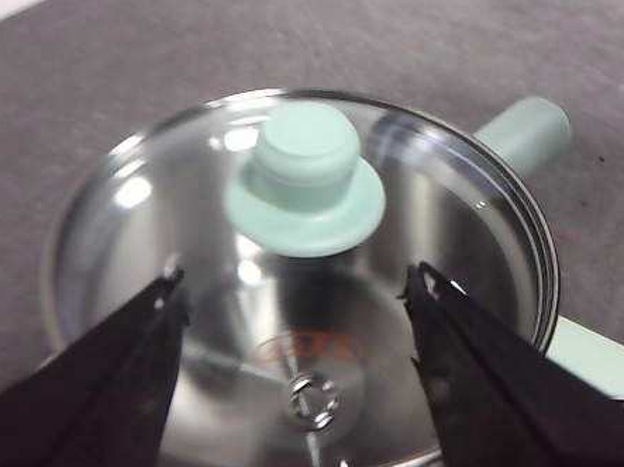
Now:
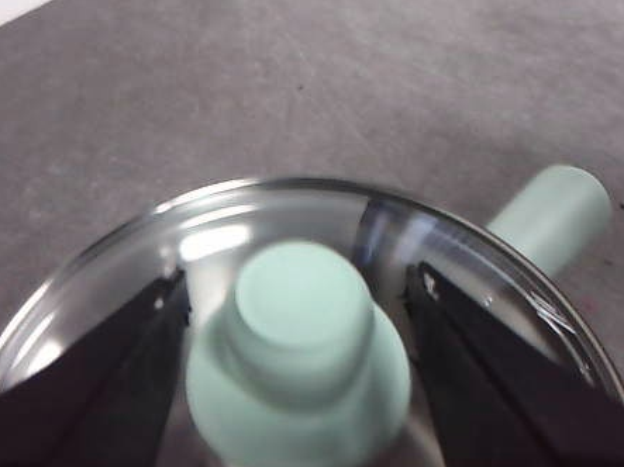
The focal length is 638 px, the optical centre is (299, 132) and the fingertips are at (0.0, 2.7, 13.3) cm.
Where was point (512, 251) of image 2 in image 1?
[476, 141]
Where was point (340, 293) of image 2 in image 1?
[337, 129]
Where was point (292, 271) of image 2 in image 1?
[305, 117]
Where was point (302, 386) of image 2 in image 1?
[308, 183]
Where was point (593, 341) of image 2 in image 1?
[539, 213]
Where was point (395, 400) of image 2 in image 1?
[373, 207]
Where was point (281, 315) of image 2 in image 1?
[296, 140]
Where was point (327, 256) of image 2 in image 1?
[330, 110]
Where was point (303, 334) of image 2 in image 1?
[310, 149]
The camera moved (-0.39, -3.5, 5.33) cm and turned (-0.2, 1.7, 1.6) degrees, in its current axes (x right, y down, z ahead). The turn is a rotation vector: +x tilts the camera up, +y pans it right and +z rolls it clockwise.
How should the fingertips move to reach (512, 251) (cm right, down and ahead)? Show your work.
In image 1: (476, 141)
Lens distortion: small
With the camera's turn undone = (476, 141) rotated by (0.2, -1.7, -1.6) degrees = (456, 134)
Disparity in y = 134 - 251 = -117 px
Pixels from centre = 134 - 132 = 2 px
Depth = (focal length * move down - pixels from centre * move ahead) / disparity = (638 * (-3.5) - 2 * 5.33) / (-117) = (-2233 - 10.66) / (-117) = -2243.66 / (-117) = 19.2 cm
Right of the camera = (x - centre x) * depth / focal length = (512 - 299) * 19.2 / 638 = 6.4 cm
Down from the camera = (y - centre y) * depth / focal length = (251 - 132) * 19.2 / 638 = 3.6 cm
From the fingertips = (right, down, depth) - fingertips = (6.4, 3.6, 19.2) - (0.0, 2.7, 13.3) = (6.4, 0.9, 5.9) cm
Between the fingers? no
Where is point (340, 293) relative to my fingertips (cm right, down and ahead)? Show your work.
In image 1: (337, 129)
Lens distortion: small
With the camera's turn undone = (337, 129) rotated by (0.2, -1.7, -1.6) degrees = (318, 126)
Disparity in y = 126 - 293 = -167 px
Pixels from centre = 126 - 132 = -6 px
Depth = (focal length * move down - pixels from centre * move ahead) / disparity = (638 * (-3.5) - (-6) * 5.33) / (-167) = (-2233 - (-31.98)) / (-167) = -2201.02 / (-167) = 13.2 cm
Right of the camera = (x - centre x) * depth / focal length = (340 - 299) * 13.2 / 638 = 0.8 cm
Down from the camera = (y - centre y) * depth / focal length = (293 - 132) * 13.2 / 638 = 3.3 cm
From the fingertips = (right, down, depth) - fingertips = (0.8, 3.3, 13.2) - (0.0, 2.7, 13.3) = (0.8, 0.6, -0.1) cm
Between the fingers? yes
